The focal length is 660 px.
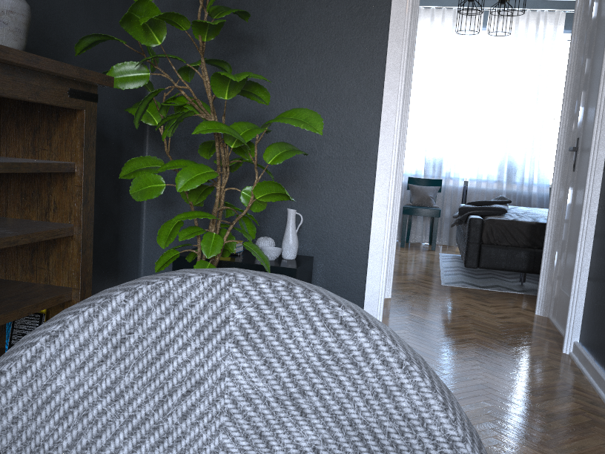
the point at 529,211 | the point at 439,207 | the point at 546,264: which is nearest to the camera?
the point at 546,264

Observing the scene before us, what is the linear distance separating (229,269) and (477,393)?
7.75ft

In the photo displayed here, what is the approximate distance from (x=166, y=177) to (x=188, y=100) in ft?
4.09

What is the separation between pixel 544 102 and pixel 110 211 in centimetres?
579

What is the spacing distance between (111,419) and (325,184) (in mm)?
3165

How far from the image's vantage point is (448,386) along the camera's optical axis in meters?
2.82

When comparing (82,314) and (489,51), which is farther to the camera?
(489,51)

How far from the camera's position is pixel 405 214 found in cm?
750

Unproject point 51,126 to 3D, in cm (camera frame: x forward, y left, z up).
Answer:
(245, 94, 37)

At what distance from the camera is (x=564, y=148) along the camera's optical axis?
14.1ft

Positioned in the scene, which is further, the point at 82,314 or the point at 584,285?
the point at 584,285

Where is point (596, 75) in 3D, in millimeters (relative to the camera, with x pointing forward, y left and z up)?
(3890, -1704, 877)

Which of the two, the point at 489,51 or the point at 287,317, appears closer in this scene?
the point at 287,317

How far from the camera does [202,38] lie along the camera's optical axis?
2.63m

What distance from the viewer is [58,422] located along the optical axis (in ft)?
1.75

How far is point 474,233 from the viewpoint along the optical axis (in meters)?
5.24

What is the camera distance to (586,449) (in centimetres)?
227

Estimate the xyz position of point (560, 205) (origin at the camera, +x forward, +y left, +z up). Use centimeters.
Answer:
(431, -167, 14)

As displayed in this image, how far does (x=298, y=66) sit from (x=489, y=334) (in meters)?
1.86

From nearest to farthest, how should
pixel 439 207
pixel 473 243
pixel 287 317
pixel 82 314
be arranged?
pixel 82 314
pixel 287 317
pixel 473 243
pixel 439 207

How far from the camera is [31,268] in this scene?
2521 millimetres

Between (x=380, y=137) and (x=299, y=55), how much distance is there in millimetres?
642

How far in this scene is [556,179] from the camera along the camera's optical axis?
4327 millimetres
